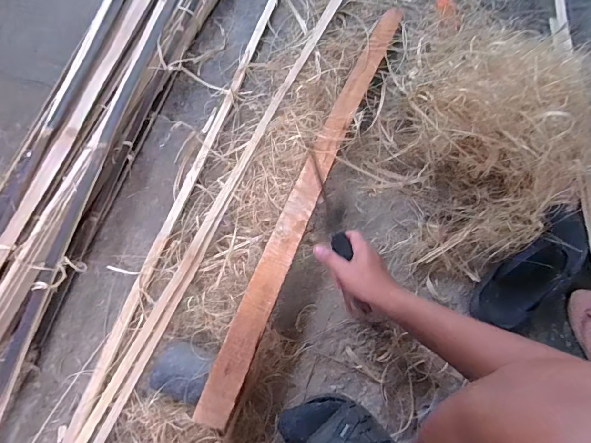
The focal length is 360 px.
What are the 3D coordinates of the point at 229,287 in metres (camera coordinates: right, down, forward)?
(-0.115, 0.114, 0.633)

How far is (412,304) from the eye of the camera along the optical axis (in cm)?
46.7

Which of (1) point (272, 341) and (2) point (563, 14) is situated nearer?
(1) point (272, 341)

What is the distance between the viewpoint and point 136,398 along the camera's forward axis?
0.569 meters

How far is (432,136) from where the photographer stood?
682 millimetres

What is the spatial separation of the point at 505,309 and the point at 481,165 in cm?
26.6

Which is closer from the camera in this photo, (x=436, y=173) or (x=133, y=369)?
(x=133, y=369)

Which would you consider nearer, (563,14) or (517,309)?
(517,309)

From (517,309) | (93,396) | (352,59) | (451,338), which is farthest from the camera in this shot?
(352,59)

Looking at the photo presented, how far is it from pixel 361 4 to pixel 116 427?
3.415 feet

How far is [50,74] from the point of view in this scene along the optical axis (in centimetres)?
78.9

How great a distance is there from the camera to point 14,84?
0.779m

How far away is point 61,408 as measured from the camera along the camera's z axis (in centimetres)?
57.0

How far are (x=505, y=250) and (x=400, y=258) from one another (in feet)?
0.617

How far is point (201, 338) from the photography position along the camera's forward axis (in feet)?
2.006

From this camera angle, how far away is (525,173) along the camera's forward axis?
65.4cm

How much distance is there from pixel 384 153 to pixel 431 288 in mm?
293

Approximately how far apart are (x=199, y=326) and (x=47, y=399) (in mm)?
250

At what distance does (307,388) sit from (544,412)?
1.556ft

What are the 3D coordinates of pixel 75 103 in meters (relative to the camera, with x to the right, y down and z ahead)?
(-0.431, -0.233, 0.704)

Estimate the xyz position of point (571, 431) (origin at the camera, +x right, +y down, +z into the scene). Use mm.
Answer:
(123, 93, 163)

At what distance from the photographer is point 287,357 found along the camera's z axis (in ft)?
1.991

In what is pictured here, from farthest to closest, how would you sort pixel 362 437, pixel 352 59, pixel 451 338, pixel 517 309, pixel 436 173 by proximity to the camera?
1. pixel 352 59
2. pixel 436 173
3. pixel 517 309
4. pixel 362 437
5. pixel 451 338
